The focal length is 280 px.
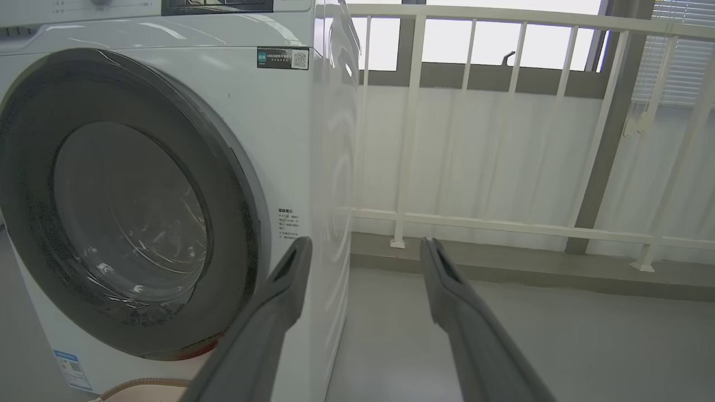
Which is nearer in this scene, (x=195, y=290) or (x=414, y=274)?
(x=195, y=290)

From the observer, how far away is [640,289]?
1.075 metres

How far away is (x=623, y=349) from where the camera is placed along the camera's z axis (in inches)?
31.46

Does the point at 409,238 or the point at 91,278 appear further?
the point at 409,238

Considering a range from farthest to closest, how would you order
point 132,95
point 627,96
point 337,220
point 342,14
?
point 627,96 → point 337,220 → point 342,14 → point 132,95

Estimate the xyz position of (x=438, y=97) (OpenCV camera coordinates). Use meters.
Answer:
(0.360, -0.438, 1.187)

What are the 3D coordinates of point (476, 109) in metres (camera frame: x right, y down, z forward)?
(0.519, -0.384, 1.176)

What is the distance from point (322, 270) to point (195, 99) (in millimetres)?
317

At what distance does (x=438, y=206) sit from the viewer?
1.313 meters

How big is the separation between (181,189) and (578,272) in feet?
4.781

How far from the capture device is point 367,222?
1.381 meters

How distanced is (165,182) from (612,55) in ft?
5.059

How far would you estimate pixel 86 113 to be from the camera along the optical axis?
1.198 feet

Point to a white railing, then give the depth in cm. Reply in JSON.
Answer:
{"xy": [410, 111], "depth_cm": 108.5}

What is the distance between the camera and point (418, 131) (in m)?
1.238

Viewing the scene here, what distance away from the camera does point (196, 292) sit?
1.391 feet

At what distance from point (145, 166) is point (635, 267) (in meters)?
1.799

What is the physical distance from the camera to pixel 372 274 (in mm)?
1174
